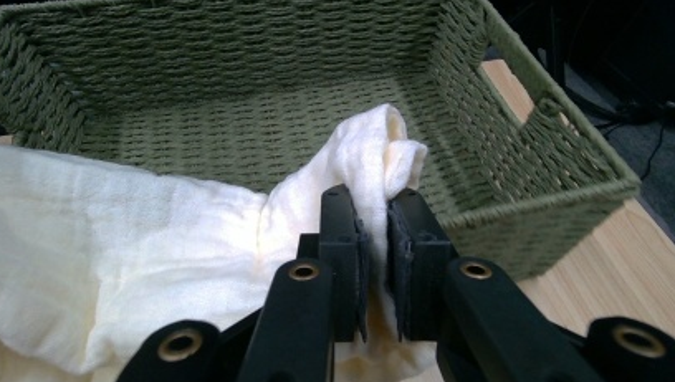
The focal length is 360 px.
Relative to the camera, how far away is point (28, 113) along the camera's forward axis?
0.286 meters

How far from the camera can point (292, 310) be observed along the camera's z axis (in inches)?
2.39

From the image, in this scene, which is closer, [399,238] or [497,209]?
[399,238]

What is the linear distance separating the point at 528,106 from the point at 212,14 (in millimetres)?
333

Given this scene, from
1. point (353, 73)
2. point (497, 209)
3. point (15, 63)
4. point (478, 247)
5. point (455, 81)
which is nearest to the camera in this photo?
point (497, 209)

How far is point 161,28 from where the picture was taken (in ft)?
1.042

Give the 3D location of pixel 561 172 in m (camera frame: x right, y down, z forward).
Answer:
(0.154, -0.012, 0.244)

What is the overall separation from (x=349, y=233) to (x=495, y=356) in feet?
0.123

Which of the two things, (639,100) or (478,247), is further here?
(639,100)

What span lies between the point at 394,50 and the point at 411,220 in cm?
34.8

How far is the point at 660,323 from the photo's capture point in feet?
0.861

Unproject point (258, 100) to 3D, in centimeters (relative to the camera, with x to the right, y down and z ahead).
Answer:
(-8.5, -9.9, 38.9)

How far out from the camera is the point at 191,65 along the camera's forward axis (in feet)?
1.149

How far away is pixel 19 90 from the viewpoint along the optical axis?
0.918ft

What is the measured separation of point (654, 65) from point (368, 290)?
1564 mm

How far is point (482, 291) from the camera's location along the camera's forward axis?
6.4cm

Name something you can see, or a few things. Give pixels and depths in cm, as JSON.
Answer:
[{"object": "basket", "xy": [237, 65], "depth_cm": 36.2}]

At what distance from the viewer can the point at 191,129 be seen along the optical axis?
365mm
